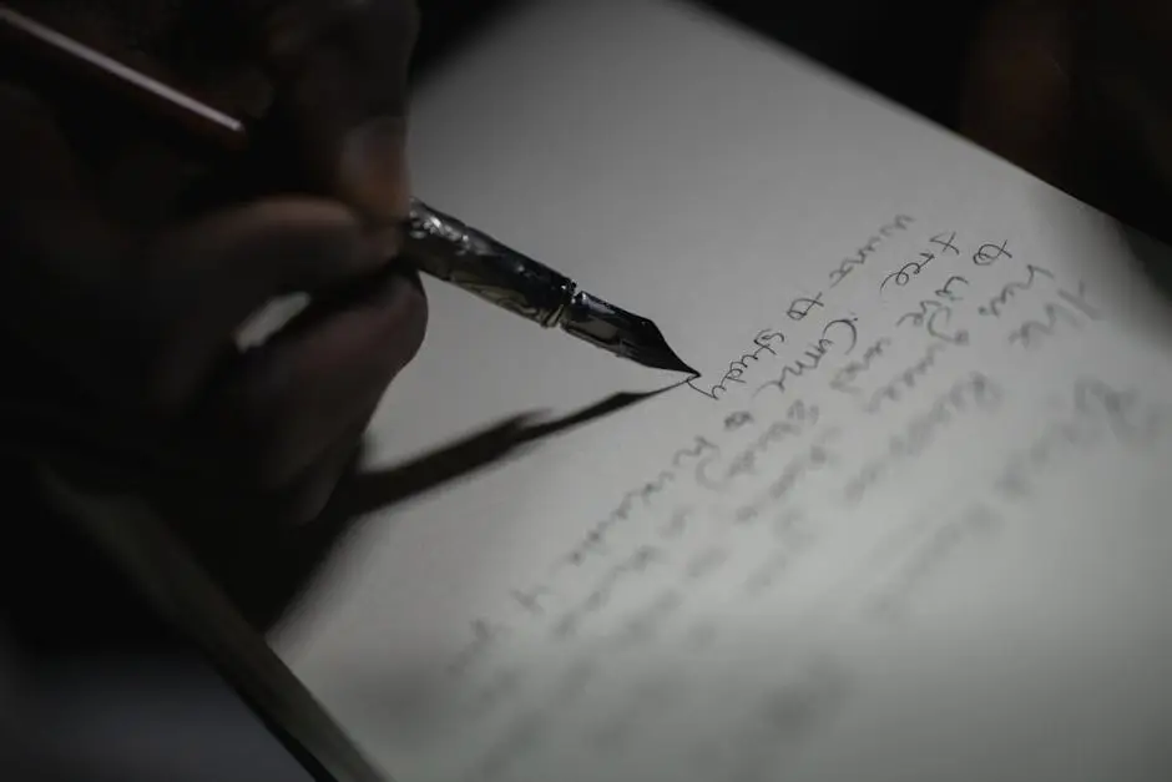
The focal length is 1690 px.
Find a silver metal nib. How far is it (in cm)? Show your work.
Pixel: (620, 332)
Edges: (566, 306), (698, 373)
Span in the image = √((698 - 566)² + (373 - 306)²) = 148 px
Physical span ≈ 2.2 cm
Depth = focal length · physical span / span in the image = 1690 · 2.2 / 148 = 25.1 cm
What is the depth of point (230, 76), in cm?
23.4
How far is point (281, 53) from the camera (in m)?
0.219
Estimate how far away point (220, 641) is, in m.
0.236
